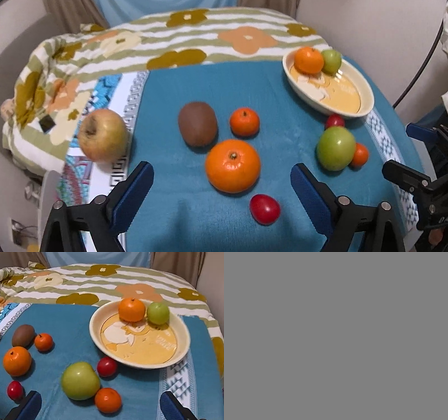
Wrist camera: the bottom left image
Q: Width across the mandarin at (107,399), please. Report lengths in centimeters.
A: Best guess: 3.6 centimeters.
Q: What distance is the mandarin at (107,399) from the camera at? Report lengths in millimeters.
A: The mandarin at (107,399) sits about 174 millimeters away.
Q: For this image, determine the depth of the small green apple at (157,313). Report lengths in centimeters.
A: It's about 26.7 centimeters away.
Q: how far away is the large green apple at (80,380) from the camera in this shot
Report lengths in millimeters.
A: It's about 176 millimeters away.
